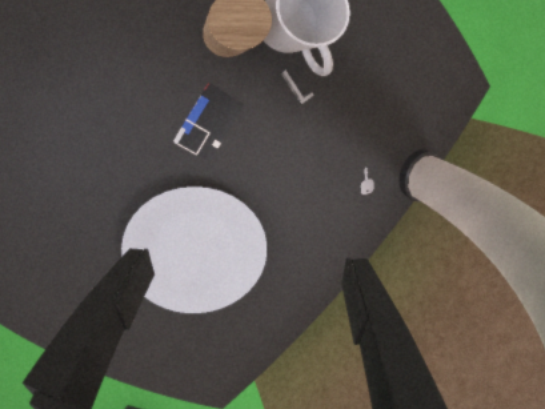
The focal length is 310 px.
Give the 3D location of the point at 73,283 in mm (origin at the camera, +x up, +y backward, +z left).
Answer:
(-123, -394, 305)

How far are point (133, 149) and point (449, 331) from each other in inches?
23.27

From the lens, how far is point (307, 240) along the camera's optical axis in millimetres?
477

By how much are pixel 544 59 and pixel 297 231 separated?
262.5 cm

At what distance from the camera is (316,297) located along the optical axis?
20.94 inches

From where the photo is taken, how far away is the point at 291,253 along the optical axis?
47.8cm

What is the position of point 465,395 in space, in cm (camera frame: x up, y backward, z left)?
(-32.6, -37.2, -31.6)

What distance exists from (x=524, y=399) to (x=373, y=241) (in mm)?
389

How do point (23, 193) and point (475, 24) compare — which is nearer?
point (23, 193)

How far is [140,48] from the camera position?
309 mm

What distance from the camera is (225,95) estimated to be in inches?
14.15

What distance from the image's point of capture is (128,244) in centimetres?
37.5

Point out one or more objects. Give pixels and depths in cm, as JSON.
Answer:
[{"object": "card", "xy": [208, 121], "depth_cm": 36.7}, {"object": "cylinder", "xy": [236, 23], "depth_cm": 25.2}, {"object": "mug", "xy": [308, 17], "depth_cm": 34.2}, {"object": "plate", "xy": [197, 248], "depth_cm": 42.5}, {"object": "hex key", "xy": [296, 89], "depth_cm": 37.4}]

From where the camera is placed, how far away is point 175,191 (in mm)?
364

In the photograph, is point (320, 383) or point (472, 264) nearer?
point (472, 264)

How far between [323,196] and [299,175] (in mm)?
54

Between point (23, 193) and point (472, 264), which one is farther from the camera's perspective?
point (472, 264)

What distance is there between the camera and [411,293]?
1.889ft
